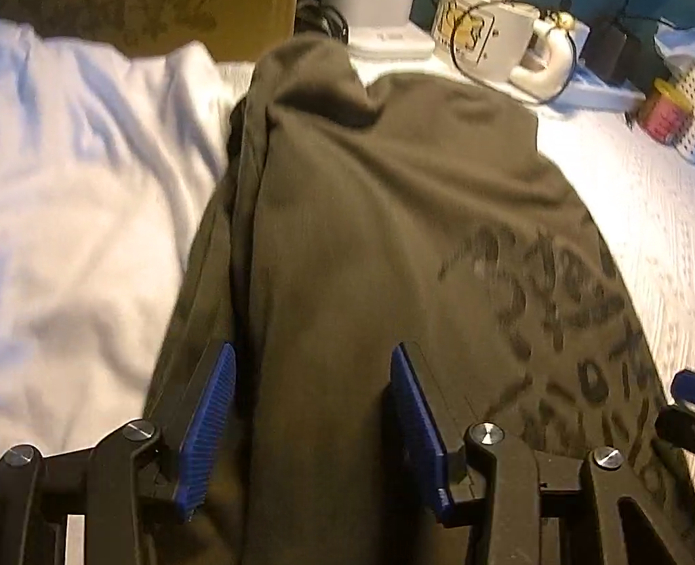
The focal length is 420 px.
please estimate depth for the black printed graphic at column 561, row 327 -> 7.0 inches
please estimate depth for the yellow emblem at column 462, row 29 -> 12.4 inches
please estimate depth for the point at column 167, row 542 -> 4.1 inches
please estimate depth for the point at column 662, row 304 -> 9.0 inches
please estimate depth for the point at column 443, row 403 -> 3.7 inches
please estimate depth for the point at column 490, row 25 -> 11.8 inches
